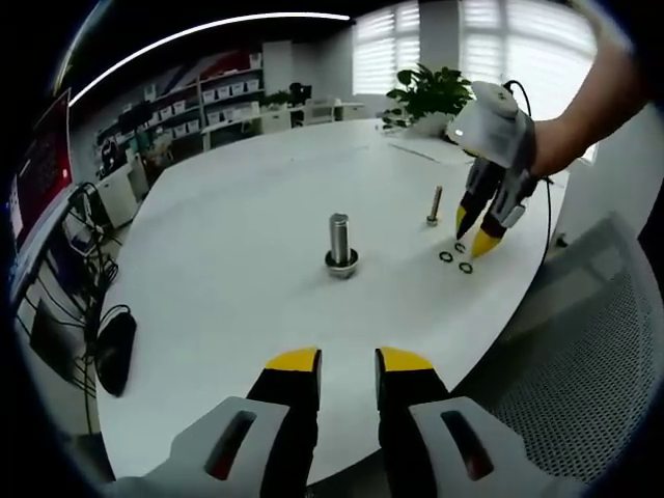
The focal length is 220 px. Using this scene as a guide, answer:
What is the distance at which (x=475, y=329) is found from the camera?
0.18 metres

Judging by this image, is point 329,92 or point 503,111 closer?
point 503,111

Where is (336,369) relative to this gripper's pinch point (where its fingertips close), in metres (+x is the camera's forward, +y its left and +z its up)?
(0.040, 0.004, -0.047)

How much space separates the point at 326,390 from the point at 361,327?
0.221 feet

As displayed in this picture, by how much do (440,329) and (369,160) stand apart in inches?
18.69

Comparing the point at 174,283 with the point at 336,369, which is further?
the point at 174,283

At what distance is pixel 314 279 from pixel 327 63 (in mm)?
5285

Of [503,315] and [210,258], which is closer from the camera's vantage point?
[503,315]

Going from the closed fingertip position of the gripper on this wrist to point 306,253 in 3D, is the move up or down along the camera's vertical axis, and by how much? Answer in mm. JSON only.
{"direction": "up", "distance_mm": 49}

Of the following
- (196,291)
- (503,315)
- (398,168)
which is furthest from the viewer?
(398,168)

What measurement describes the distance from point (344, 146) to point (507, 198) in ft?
1.87

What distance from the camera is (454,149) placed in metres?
0.69

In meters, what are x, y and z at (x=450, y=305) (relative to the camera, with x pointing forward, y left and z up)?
(0.207, -0.111, -0.055)

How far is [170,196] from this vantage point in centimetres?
45.6

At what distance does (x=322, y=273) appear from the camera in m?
0.25

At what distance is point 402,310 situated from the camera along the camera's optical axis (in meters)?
0.21

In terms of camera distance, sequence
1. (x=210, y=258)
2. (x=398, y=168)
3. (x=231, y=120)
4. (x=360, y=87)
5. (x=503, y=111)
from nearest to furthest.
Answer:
(x=503, y=111) → (x=210, y=258) → (x=398, y=168) → (x=231, y=120) → (x=360, y=87)

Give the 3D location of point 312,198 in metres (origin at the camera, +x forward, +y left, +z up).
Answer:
(0.381, 0.057, 0.096)

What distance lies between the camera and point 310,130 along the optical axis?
931 mm

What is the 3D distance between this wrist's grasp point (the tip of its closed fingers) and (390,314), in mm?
92

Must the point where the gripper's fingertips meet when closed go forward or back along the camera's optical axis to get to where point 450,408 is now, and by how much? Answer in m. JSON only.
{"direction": "back", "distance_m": 0.071}

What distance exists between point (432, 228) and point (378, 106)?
385.9 centimetres

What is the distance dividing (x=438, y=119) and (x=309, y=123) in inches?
93.41

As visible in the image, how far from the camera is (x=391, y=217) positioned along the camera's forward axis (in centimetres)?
33.0

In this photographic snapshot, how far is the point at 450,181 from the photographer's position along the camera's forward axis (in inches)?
17.77

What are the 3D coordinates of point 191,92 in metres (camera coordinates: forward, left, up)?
(2.898, 3.319, 3.453)

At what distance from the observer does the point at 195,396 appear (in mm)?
132
